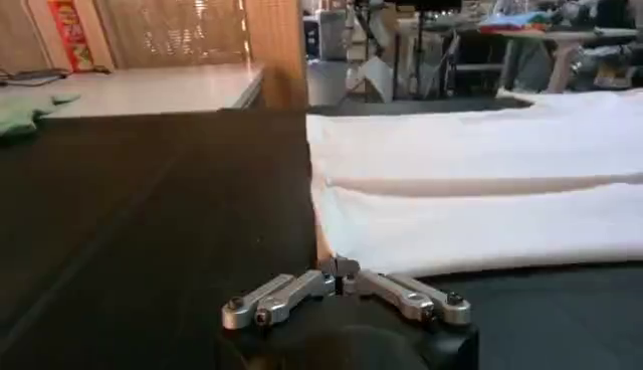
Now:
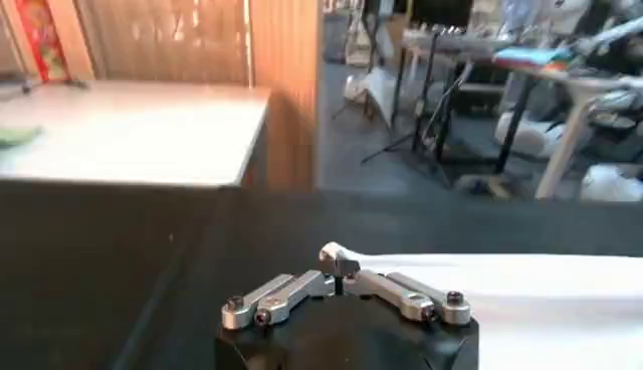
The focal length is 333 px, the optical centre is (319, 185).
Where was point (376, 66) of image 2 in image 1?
[373, 57]
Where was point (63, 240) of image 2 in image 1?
[110, 140]
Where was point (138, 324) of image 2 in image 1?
[166, 165]
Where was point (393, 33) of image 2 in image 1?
[387, 23]
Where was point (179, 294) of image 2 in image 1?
[193, 153]
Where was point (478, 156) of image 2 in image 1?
hidden
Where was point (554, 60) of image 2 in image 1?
[533, 22]
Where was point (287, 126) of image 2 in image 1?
[282, 93]
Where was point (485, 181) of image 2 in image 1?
hidden
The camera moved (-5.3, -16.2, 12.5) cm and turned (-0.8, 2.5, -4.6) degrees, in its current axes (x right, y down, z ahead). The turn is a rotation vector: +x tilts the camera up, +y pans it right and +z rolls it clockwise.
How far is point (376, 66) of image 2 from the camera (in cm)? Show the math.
In image 1: (373, 57)
Lens distortion: small
With the camera's turn undone = (373, 57) rotated by (0.8, -2.5, 4.6) degrees = (369, 57)
Parallax in y = 57 - 66 = -9 px, too small to triangulate
Depth: about 344.4 cm
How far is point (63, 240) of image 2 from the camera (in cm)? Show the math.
In image 1: (110, 140)
Lens distortion: small
With the camera's turn undone = (110, 140) rotated by (0.8, -2.5, 4.6) degrees = (93, 116)
Parallax in y = 116 - 240 = -124 px
Pixels from centre = 116 - 185 = -69 px
Depth = (focal length * move down - pixels from centre * move ahead) / parallax = (333 * (-16.2) - (-69) * 12.5) / (-124) = (-5394.6 - (-862.5)) / (-124) = -4532.1 / (-124) = 36.5 cm
